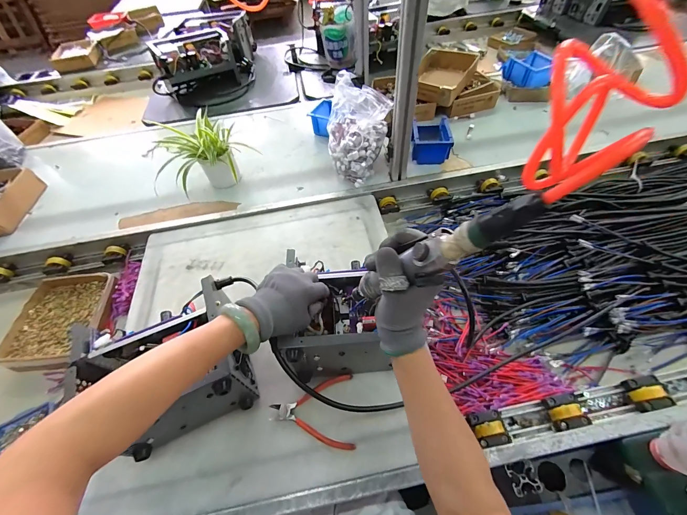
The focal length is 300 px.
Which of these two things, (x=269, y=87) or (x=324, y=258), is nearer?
(x=324, y=258)

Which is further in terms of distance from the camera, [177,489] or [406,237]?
[177,489]

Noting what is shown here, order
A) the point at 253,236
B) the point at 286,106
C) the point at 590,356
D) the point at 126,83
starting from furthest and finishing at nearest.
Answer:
the point at 126,83 → the point at 286,106 → the point at 253,236 → the point at 590,356

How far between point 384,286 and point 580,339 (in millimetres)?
532

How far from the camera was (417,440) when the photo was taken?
350mm

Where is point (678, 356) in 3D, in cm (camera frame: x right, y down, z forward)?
(64.1, 18.9, 56.6)

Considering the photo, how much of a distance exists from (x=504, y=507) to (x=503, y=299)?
429 millimetres

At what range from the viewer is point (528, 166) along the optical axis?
235 millimetres

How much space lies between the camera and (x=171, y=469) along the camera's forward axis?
1.574ft

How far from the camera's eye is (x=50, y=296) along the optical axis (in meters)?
0.745

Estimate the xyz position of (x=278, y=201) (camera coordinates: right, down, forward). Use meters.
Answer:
(-0.178, -0.153, 0.813)

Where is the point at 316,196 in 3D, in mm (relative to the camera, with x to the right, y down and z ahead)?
(-75, -167, 810)

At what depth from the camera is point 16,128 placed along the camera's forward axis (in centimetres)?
122.6

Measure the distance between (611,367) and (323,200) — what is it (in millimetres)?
732

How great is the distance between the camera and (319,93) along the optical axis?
1206mm

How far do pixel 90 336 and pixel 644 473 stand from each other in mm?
847

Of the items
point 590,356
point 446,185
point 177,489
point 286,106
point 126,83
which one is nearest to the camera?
point 177,489

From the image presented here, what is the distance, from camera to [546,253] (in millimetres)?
697

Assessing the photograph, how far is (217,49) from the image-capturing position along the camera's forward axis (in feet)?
3.838

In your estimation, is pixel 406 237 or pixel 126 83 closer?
pixel 406 237

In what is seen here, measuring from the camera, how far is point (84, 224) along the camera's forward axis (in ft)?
2.733

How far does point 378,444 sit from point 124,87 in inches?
73.98

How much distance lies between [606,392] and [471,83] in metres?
0.970
